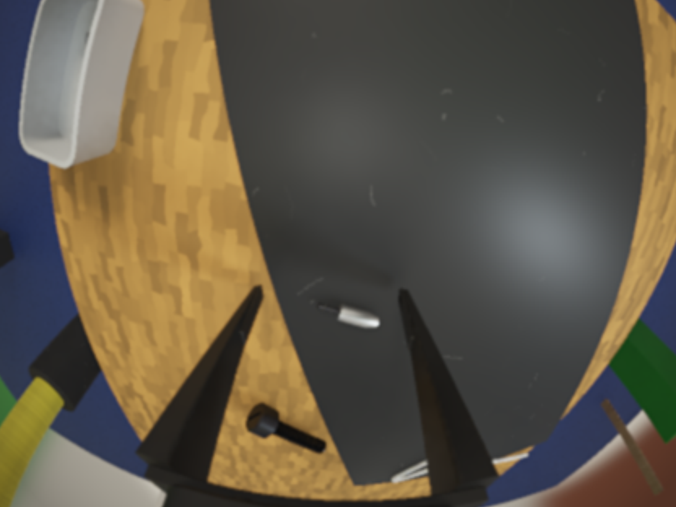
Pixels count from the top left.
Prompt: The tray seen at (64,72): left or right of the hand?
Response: left

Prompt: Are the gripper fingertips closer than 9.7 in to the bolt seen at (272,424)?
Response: Yes

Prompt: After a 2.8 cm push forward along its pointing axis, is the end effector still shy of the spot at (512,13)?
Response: No

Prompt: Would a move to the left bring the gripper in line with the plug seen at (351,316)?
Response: No

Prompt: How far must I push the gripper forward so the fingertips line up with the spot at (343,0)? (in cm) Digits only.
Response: 1.1

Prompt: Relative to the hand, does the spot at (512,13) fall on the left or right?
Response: right

